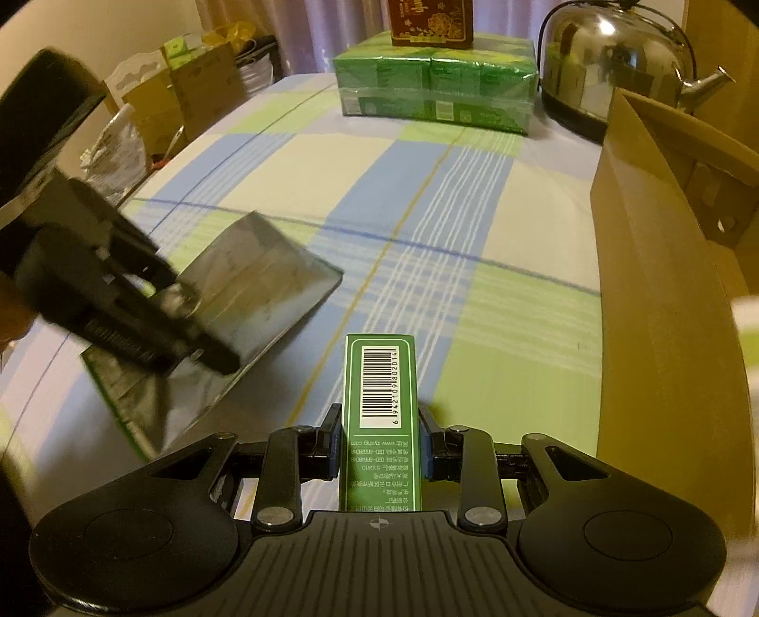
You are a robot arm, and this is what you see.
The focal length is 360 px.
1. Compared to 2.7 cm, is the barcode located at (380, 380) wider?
No
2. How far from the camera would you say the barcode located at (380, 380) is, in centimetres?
Roughly 12 cm from the viewpoint.
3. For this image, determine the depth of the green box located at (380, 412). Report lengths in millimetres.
The depth is 118 mm.
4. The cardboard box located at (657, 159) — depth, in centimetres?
The depth is 13 cm.
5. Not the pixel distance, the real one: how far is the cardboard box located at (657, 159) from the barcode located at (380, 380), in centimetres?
~19 cm
